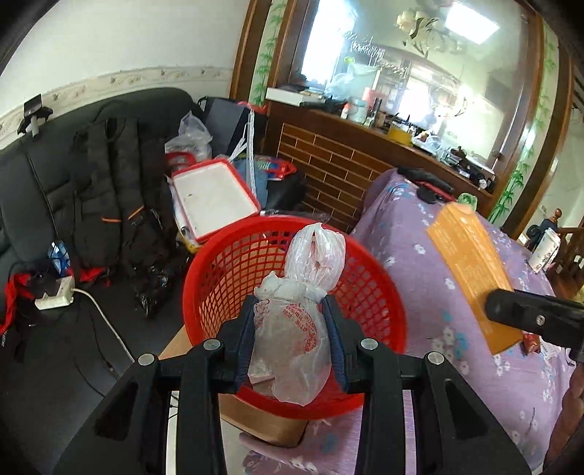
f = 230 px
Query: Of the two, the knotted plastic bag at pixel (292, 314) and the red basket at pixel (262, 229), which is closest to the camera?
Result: the knotted plastic bag
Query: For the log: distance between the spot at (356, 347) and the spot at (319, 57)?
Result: ~1355 mm
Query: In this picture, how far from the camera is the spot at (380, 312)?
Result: ~223 mm
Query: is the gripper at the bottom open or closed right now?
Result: closed on something
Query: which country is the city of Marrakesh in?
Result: Morocco
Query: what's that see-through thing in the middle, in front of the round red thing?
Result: a clear plastic bag
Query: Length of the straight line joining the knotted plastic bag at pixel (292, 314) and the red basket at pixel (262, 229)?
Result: ~158 mm
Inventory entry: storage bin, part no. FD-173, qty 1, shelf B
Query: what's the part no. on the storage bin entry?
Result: FD-173
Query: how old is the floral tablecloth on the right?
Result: Can't tell its age from a photo.
